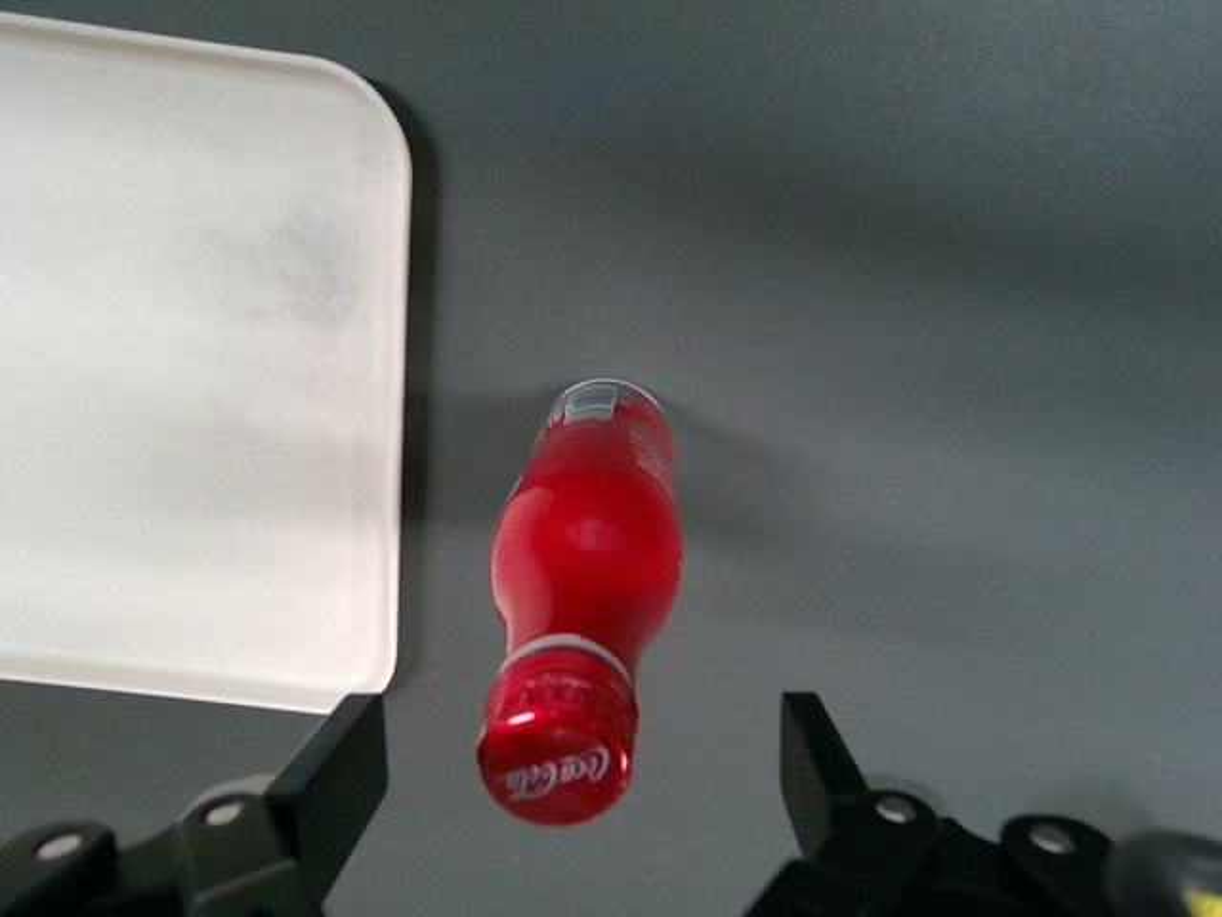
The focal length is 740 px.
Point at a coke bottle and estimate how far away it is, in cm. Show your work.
Location: (587, 545)
Edges: (493, 592), (668, 612)
Size in the image = √((668 - 493)² + (612 - 592)²) = 176 px
True size ≈ 4.2 cm
Distance from the camera = focal length · true size / size in the image = 740 · 4.2 / 176 = 17.7 cm
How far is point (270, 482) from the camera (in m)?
0.304
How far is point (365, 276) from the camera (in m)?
0.276
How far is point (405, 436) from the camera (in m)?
0.299
